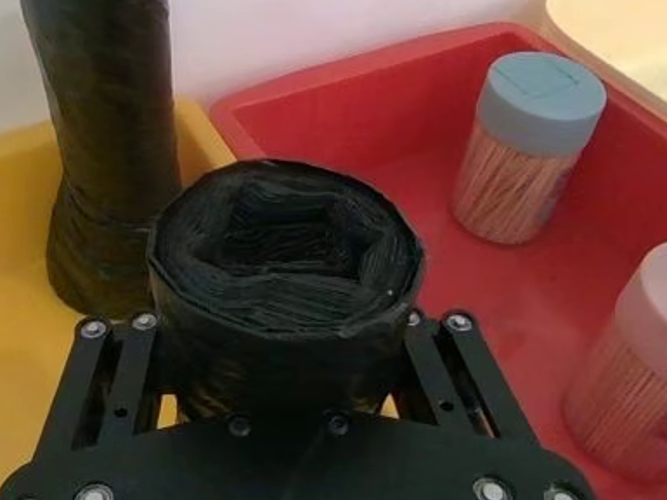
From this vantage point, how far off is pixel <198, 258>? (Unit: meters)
Around 0.131 m
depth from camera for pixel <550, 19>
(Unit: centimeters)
Around 37.2 cm
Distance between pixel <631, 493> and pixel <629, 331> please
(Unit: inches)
Around 3.1 in
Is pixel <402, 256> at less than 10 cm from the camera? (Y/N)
N
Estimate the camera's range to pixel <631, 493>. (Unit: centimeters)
Around 28.1 cm
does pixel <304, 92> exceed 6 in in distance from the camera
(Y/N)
Y
